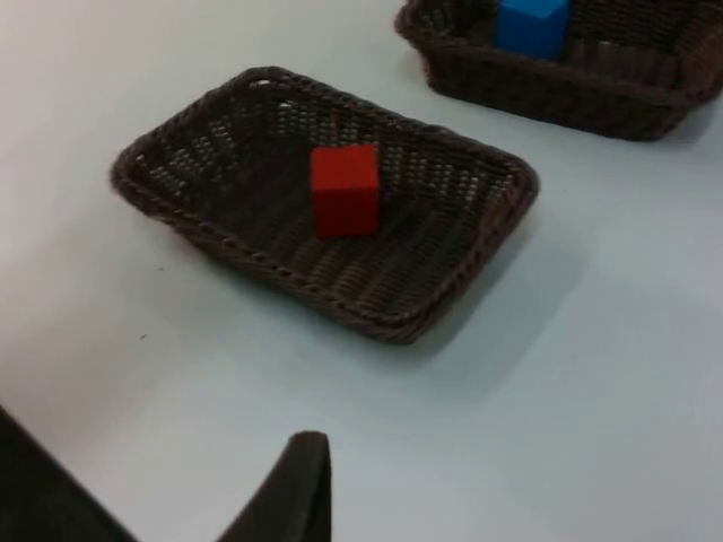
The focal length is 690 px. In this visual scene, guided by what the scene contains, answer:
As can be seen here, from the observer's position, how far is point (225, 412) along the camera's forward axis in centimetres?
45.1

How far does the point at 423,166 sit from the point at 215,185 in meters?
0.18

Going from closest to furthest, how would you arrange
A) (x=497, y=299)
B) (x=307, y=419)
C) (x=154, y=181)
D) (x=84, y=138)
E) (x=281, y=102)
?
(x=307, y=419)
(x=497, y=299)
(x=154, y=181)
(x=281, y=102)
(x=84, y=138)

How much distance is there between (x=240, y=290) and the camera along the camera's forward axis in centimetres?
52.1

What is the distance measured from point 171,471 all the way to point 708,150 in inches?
20.07

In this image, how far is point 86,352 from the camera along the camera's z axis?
19.27 inches

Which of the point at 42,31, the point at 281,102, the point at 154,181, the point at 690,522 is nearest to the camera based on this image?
the point at 690,522

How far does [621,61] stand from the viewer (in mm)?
679

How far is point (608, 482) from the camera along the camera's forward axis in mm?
407

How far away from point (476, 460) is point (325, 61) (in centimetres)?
47.5

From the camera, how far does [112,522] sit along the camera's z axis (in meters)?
0.41

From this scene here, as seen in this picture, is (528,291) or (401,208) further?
(401,208)

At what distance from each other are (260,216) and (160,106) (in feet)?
0.70

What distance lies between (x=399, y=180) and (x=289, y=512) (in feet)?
1.64

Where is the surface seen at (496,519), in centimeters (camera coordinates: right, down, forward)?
(7.8, 13.1, 39.5)

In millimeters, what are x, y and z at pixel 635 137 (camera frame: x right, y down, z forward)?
(242, -135, 610)

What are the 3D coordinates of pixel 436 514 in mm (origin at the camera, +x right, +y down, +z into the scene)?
(44, 129, 399)

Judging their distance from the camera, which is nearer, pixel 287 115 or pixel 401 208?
pixel 401 208

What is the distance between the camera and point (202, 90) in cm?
70.3

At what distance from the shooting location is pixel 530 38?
650 mm

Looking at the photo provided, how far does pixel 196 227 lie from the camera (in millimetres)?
483

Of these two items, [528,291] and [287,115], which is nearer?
[528,291]

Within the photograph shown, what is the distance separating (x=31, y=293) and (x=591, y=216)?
441mm
